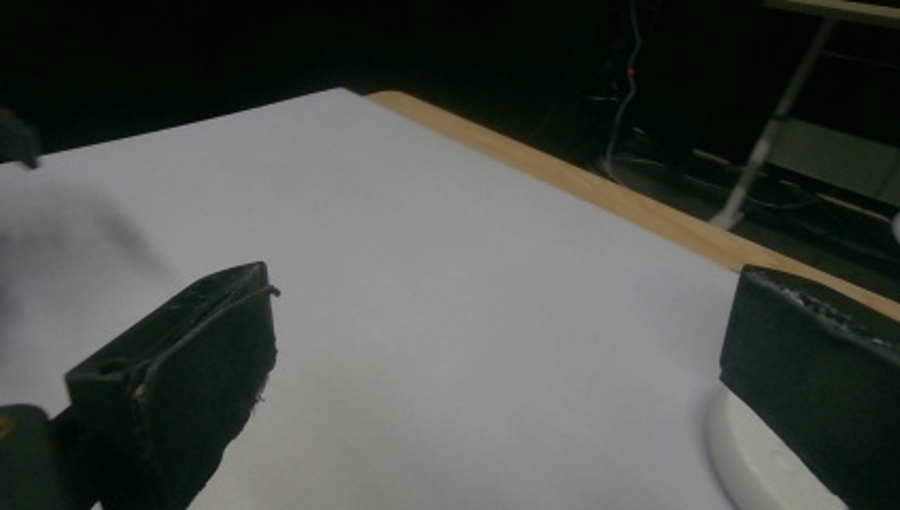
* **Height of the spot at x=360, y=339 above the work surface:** 0.0 cm.
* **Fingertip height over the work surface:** 15.6 cm.
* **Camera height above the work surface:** 23.0 cm.
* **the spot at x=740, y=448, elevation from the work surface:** 2.8 cm.
